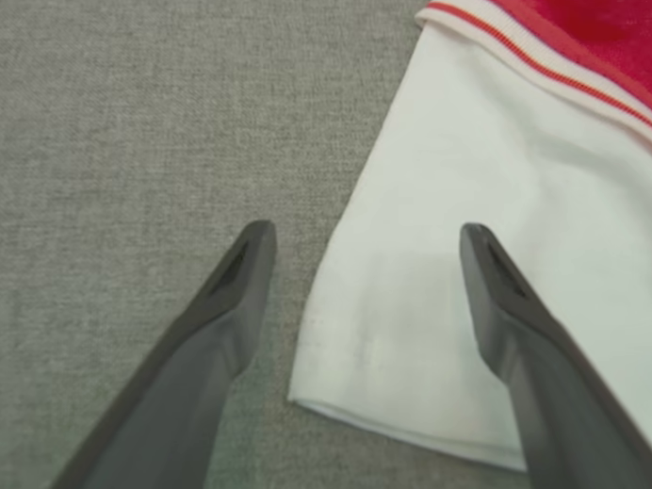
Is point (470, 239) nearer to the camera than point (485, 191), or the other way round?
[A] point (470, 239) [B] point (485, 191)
A
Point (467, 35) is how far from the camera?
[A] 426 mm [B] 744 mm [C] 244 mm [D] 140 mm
D
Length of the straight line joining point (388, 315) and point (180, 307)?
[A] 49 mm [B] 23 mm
A
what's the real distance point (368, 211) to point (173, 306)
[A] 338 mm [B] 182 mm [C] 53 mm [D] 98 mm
C
